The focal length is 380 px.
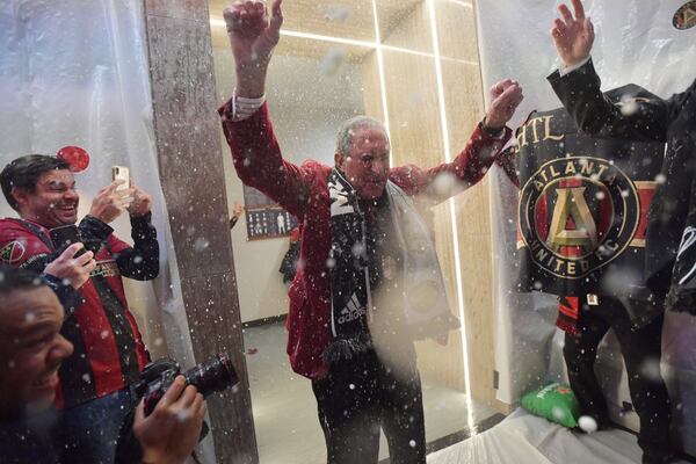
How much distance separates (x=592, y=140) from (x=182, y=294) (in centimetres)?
156

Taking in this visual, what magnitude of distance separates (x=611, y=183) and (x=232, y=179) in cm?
312

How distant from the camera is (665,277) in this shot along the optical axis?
3.61 ft

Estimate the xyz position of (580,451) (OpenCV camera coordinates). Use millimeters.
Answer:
(908, 858, 1489)

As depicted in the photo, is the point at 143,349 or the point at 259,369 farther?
the point at 259,369

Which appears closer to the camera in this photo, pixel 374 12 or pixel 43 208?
pixel 43 208

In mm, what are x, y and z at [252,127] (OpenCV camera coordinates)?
(-209, -229, 833)

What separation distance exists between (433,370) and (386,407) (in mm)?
1293

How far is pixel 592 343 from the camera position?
157cm

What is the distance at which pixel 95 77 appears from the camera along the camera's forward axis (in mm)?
1261

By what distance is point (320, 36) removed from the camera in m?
2.07

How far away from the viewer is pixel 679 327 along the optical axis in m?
1.39

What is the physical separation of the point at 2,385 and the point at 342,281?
732 mm

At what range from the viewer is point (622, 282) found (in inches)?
52.1

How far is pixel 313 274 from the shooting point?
3.44 ft

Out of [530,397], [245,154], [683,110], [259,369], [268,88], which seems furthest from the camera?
[268,88]

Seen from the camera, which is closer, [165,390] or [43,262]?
[165,390]

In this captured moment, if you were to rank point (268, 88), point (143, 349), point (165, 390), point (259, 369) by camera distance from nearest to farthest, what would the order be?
point (165, 390) → point (143, 349) → point (259, 369) → point (268, 88)

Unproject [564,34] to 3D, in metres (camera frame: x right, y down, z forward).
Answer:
(0.61, -0.55, 1.07)

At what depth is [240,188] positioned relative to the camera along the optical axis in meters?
3.78

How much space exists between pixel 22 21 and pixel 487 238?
1.96 m

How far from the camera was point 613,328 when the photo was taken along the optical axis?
1552mm

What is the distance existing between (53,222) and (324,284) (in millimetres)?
775
